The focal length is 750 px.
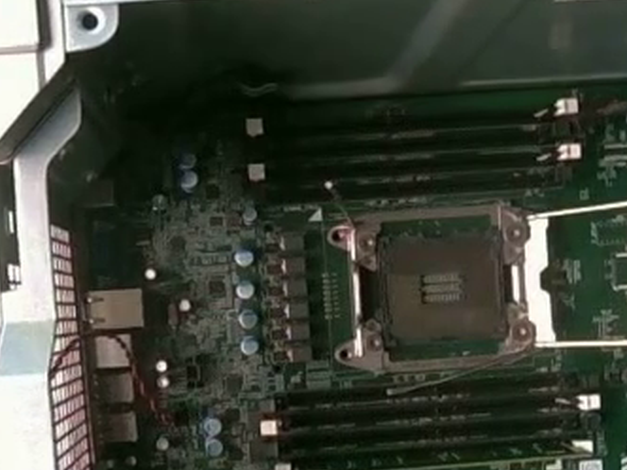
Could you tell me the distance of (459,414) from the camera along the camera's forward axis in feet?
1.151

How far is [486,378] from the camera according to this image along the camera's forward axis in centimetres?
35.5

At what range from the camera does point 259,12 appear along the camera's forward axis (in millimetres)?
233

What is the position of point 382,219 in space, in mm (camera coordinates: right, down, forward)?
(32, -6, 357)

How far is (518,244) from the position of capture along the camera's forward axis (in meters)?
0.357

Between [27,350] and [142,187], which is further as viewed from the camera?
[142,187]

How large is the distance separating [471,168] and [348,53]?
8.9 cm

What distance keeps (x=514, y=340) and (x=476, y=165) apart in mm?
85

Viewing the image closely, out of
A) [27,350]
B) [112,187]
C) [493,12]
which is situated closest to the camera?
[27,350]

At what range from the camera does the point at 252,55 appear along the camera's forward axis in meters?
0.301

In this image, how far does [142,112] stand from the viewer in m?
0.345

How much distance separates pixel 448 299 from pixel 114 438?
0.168m

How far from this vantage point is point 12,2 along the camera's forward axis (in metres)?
0.201

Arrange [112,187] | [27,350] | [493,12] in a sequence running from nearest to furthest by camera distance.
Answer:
[27,350]
[493,12]
[112,187]

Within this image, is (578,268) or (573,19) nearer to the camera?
(573,19)

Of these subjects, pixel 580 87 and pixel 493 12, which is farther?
pixel 580 87

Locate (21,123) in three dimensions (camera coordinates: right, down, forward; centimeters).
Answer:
(-8.2, -3.1, 20.7)

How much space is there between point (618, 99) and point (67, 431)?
0.289 metres

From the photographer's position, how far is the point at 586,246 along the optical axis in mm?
367

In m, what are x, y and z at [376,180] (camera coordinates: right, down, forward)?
(0.029, -0.025, 0.359)

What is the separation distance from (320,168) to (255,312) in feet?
0.240

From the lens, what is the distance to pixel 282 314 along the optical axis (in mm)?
348
